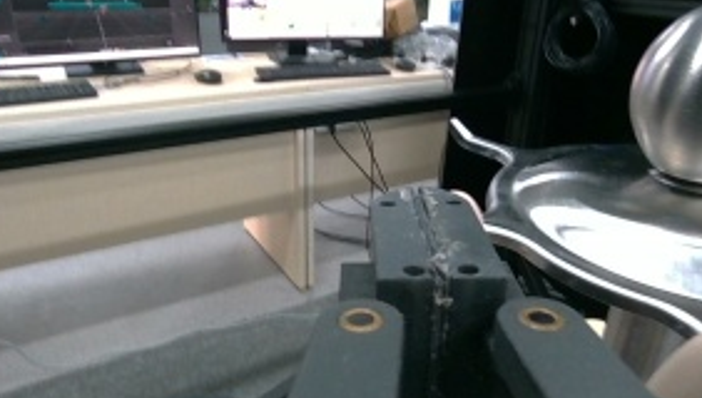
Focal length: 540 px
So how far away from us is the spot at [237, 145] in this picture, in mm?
1655

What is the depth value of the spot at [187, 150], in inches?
62.4

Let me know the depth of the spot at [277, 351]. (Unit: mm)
1679

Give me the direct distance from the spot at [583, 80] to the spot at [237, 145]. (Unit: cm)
100.3

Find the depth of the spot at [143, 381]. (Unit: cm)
155.1

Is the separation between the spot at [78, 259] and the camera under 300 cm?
yes

